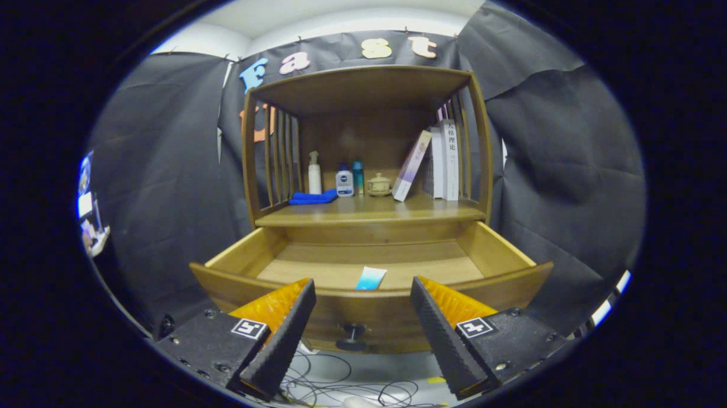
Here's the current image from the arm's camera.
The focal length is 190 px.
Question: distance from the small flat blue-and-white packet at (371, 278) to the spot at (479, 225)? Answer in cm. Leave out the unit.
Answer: 25.7

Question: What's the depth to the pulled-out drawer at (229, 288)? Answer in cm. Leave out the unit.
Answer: 18.1

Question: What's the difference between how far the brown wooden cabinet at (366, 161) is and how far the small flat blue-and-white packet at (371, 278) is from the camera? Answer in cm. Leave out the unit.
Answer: 33.6

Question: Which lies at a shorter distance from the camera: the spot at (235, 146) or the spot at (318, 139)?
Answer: spot at (318, 139)

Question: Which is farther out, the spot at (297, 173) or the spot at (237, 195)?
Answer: spot at (237, 195)

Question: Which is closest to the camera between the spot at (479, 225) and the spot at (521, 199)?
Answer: spot at (479, 225)

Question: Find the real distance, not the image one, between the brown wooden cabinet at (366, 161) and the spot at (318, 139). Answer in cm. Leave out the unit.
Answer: 20.9

